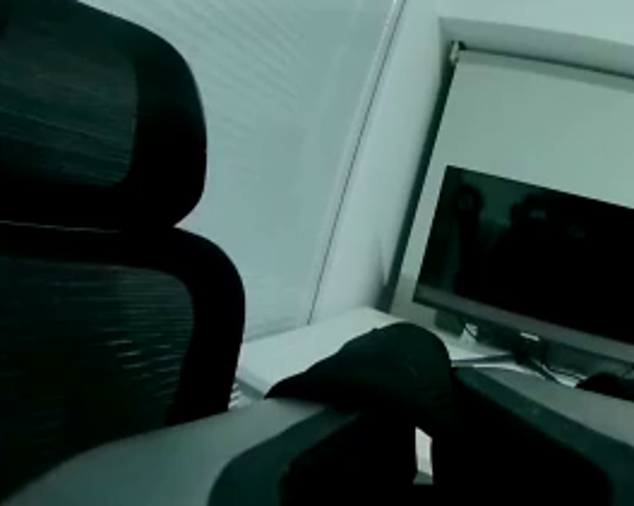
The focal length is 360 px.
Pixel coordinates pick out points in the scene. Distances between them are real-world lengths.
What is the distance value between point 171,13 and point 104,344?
1.302 feet

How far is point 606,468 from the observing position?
4.6 centimetres

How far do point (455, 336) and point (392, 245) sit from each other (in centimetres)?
43.4

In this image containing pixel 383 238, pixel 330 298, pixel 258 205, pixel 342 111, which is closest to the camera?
pixel 258 205

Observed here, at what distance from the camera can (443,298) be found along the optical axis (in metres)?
0.91

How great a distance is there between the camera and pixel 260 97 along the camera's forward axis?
60.6cm

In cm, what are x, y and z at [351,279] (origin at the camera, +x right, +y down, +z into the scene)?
(10.2, 8.1, 111.0)

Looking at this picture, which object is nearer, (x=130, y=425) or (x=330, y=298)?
(x=130, y=425)

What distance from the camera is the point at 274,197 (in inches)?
28.78

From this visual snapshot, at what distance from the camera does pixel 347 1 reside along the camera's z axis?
0.69 meters

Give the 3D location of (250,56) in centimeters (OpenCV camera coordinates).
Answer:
(-12.1, -31.3, 55.4)

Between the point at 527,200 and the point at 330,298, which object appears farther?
the point at 330,298

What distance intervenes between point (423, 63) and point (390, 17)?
0.931ft

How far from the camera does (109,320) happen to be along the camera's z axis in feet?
0.95

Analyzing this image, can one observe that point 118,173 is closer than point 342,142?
Yes

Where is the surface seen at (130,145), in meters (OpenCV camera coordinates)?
(-0.132, -0.070, 0.248)

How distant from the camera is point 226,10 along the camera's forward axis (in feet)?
1.58

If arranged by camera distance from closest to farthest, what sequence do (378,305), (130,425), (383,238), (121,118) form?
(121,118)
(130,425)
(383,238)
(378,305)

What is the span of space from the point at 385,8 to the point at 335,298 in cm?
80.9

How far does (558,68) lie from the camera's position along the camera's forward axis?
0.98 meters

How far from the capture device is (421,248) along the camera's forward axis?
128.8cm

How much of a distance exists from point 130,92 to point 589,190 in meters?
1.24

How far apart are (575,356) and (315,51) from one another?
1.00 meters
